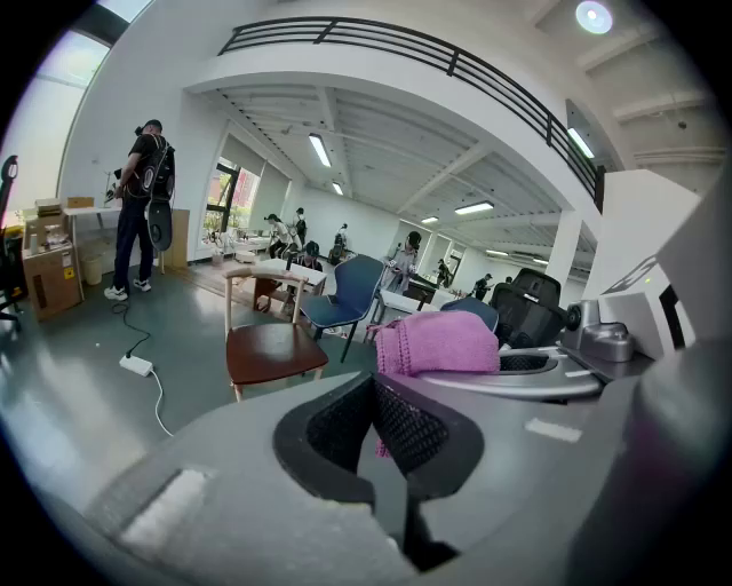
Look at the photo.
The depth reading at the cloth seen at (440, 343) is 0.11 metres.
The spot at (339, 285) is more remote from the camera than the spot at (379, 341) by 1.21 metres.
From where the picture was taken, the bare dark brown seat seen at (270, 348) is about 0.64 metres away.
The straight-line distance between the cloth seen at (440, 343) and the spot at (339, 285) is 1.27 metres.
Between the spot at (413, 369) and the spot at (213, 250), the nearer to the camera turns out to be the spot at (413, 369).
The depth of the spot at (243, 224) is 3.71 metres.
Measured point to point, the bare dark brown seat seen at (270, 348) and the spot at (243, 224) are 4.59 metres apart.
